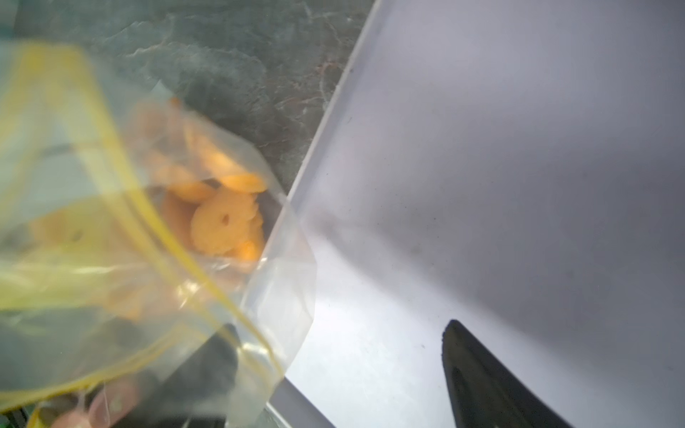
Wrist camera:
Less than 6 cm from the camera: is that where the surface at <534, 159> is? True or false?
False

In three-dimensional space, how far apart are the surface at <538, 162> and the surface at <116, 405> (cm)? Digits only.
31.0

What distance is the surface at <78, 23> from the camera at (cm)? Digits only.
23.6

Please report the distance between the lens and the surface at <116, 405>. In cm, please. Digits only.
18.0

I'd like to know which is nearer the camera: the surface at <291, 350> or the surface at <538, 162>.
surface at <538, 162>

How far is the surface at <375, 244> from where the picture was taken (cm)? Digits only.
13.4

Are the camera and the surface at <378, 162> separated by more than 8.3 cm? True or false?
True

